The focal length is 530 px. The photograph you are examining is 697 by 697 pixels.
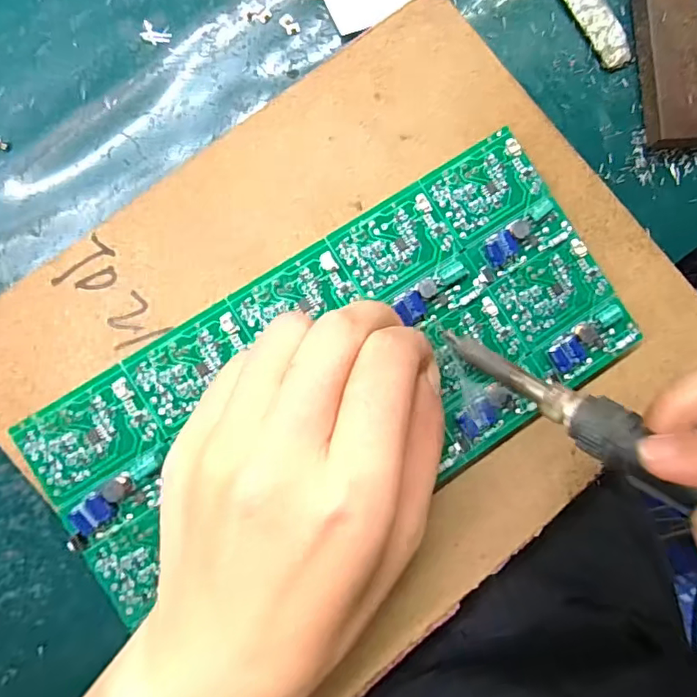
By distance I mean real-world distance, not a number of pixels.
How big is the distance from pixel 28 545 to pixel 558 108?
302 mm

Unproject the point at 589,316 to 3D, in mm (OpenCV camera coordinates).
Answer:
(100, -13, 208)

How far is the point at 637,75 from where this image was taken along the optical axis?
22.4cm

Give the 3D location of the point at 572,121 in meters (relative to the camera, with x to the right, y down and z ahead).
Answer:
(0.109, -0.111, 0.232)

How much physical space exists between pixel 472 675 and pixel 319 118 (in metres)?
0.302

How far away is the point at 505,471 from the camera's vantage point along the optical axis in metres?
0.228

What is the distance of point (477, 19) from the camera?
0.753 feet

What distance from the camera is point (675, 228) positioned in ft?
0.770

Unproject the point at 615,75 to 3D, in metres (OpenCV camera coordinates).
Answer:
(0.131, -0.134, 0.226)

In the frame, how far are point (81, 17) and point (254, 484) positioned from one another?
0.735 ft

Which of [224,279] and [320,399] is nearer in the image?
[320,399]

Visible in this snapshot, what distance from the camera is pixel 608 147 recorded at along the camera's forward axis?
231 mm

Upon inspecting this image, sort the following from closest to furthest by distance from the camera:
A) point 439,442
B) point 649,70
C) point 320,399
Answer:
1. point 320,399
2. point 439,442
3. point 649,70

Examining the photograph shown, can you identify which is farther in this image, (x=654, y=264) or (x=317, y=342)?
(x=654, y=264)

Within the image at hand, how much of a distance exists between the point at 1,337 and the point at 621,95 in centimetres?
29.1

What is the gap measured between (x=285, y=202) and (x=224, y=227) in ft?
0.089

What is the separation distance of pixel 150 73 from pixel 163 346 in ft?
0.411

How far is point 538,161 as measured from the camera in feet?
0.716

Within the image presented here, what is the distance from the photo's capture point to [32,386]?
0.780 ft

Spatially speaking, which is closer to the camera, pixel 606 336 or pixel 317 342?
pixel 317 342

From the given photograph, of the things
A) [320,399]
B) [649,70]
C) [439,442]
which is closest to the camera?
[320,399]

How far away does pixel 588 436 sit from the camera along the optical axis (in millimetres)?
167

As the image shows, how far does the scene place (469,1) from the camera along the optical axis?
0.229m
